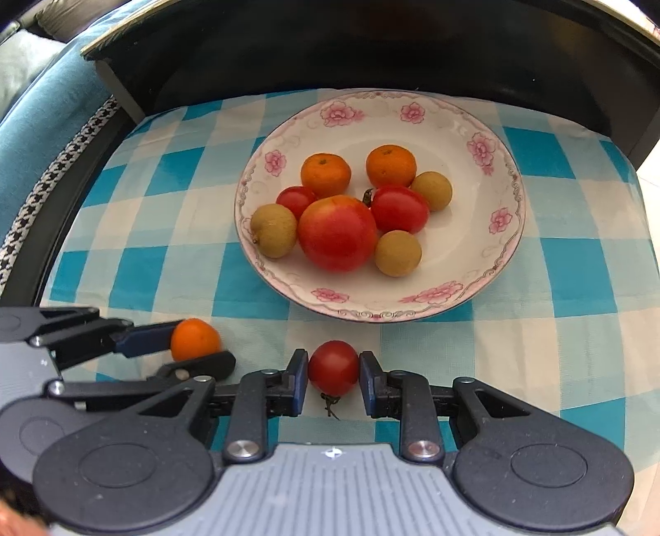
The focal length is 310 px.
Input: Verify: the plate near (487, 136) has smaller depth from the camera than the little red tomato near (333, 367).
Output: nope
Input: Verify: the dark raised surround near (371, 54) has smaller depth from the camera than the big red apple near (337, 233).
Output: nope
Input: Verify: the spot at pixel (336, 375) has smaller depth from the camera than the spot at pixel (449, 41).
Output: yep
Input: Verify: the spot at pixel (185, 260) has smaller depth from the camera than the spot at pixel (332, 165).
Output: nope
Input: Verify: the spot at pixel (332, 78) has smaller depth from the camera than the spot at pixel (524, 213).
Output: nope
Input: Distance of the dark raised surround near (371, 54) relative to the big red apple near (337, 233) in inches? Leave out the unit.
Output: 7.4
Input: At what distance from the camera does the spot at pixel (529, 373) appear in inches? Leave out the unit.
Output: 5.7
